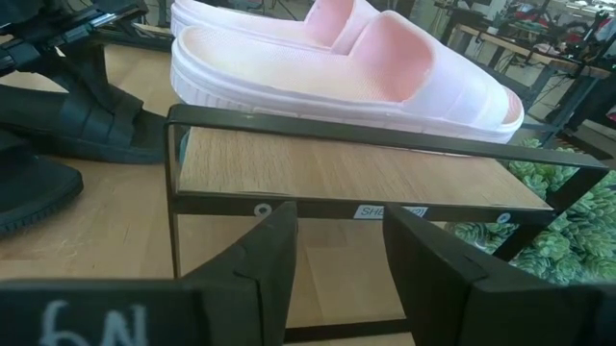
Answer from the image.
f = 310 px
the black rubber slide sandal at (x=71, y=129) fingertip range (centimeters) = 32.8
